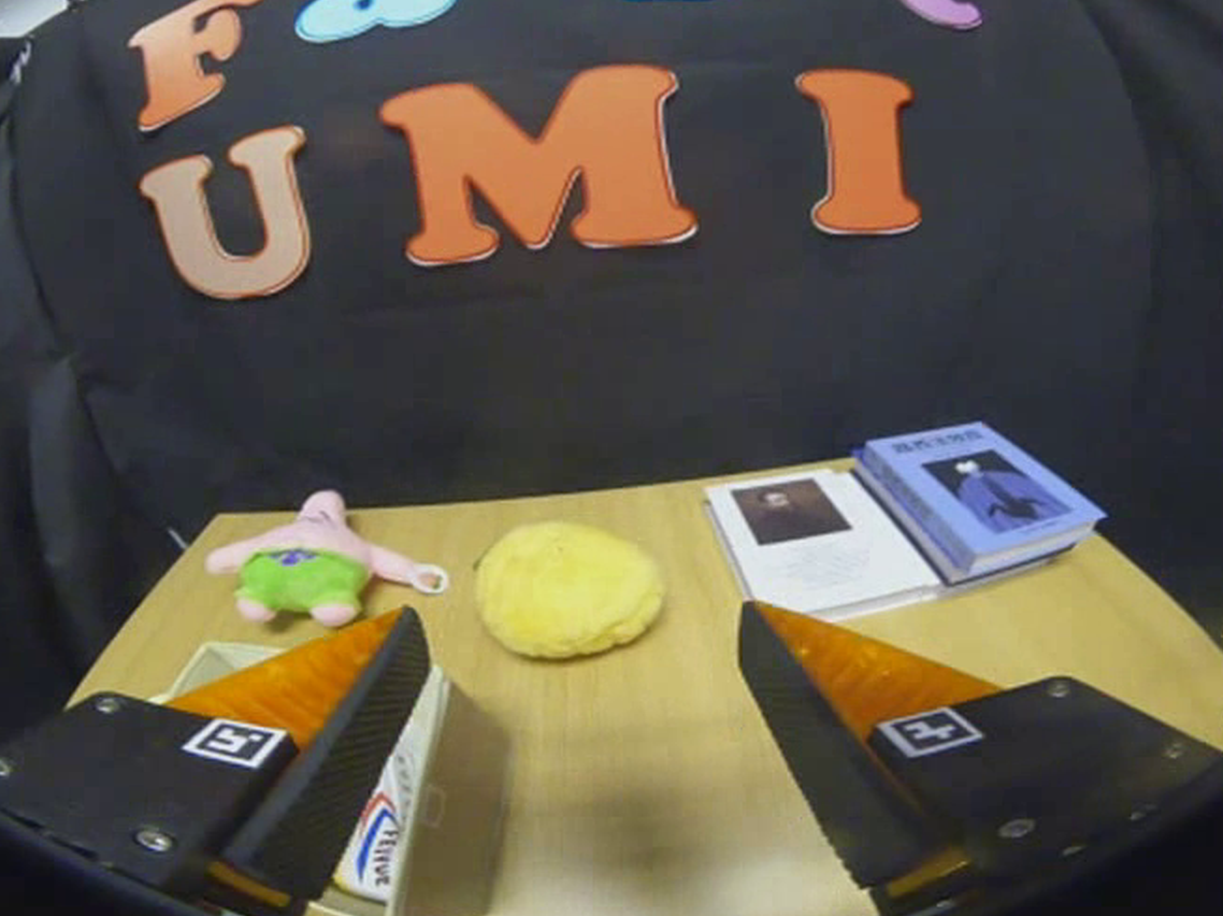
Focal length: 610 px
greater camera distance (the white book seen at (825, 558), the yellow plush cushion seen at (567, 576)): white book
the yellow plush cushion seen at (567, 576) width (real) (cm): 16
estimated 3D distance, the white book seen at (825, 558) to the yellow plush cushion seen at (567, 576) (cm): 28
